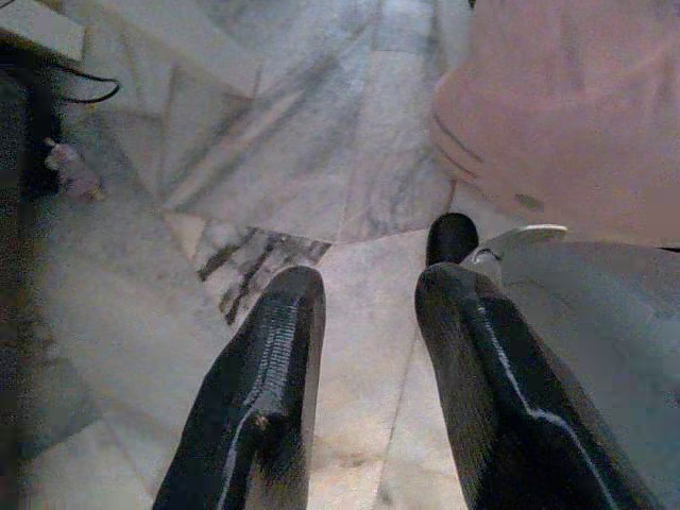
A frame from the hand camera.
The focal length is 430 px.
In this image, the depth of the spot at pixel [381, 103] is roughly 0.632 meters.
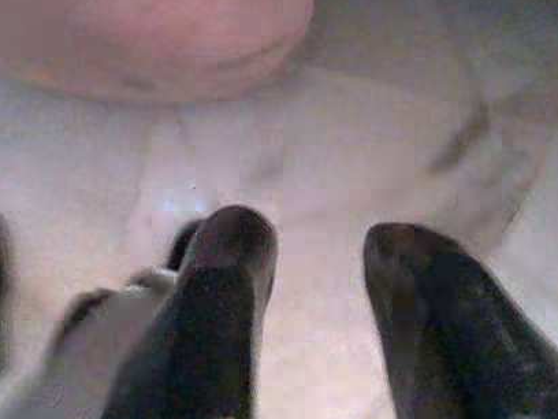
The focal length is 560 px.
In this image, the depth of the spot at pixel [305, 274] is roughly 0.624 meters.
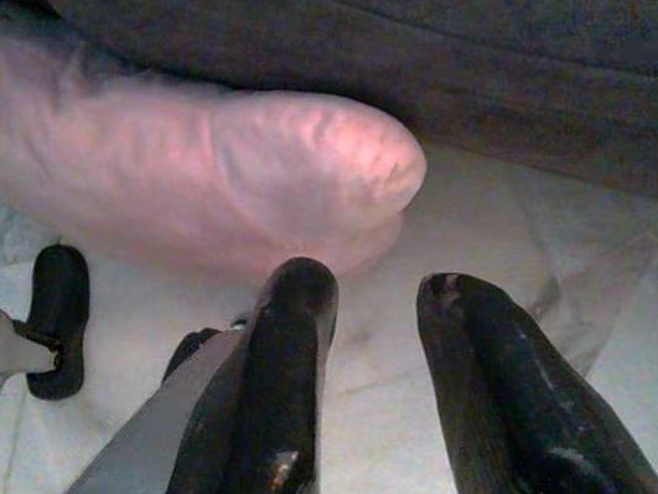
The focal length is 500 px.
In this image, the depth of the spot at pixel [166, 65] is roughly 0.302 meters.
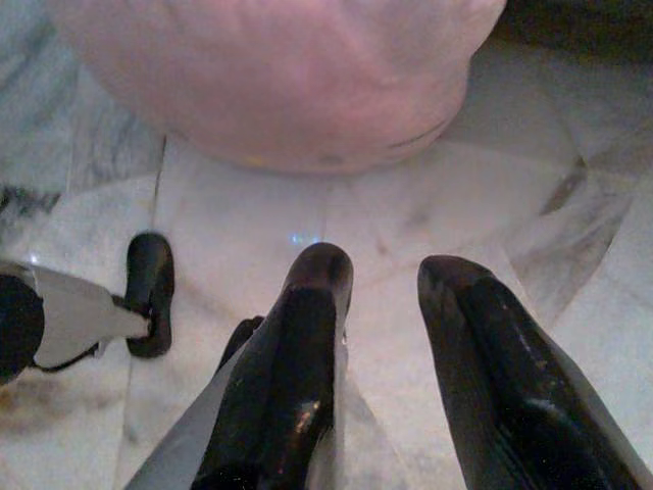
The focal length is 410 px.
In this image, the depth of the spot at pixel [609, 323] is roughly 0.621 meters.
